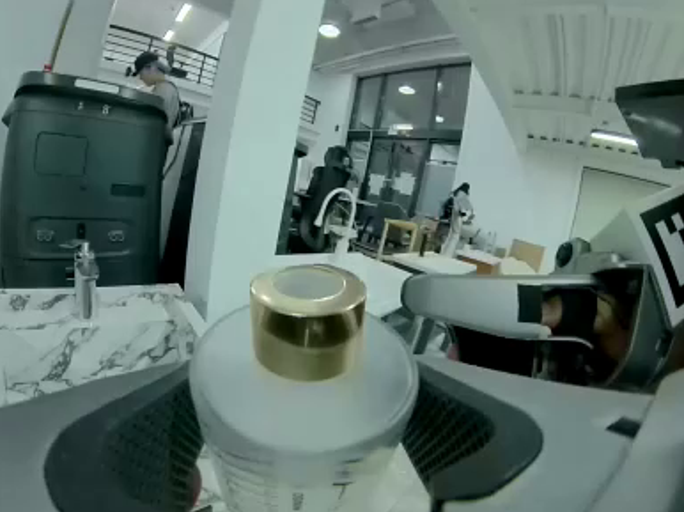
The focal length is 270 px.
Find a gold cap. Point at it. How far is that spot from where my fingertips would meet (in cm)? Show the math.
Where the fingertips would meet: at (324, 357), depth ≈ 11.0 cm
Gold cap: at (309, 321), depth ≈ 5.6 cm
Forward = object depth - fingertip depth = 5.6 - 11.0 = -5.4 cm
Right of the fingertips ≈ -0.7 cm
Down from the fingertips ≈ -3.4 cm
Total distance = √(forward² + right² + down²) = √((-5.4)² + (-0.7)² + (-3.4)²) = 6.4 cm
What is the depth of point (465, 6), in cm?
146.8
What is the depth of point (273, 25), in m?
0.637
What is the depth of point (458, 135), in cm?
515.4
